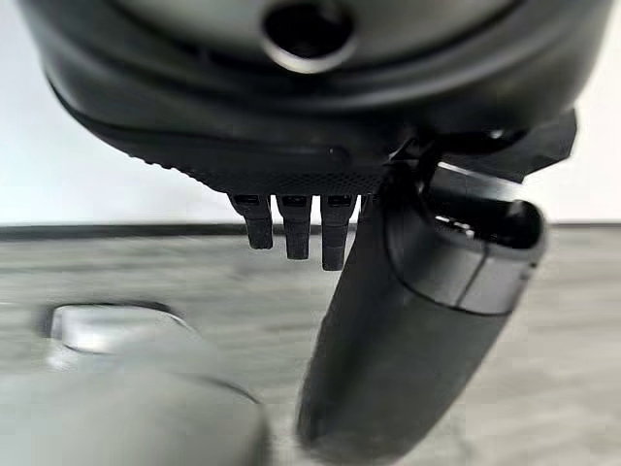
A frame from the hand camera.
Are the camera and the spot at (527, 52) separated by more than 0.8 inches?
Yes

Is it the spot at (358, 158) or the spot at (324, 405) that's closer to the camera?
The spot at (358, 158)

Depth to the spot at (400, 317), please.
About 2.6 inches

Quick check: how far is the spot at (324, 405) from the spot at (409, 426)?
About 1.0 inches

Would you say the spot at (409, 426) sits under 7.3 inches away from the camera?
Yes

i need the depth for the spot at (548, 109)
About 1.9 inches

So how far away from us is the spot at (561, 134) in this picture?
About 2.0 inches

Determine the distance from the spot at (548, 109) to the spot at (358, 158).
About 1.3 inches

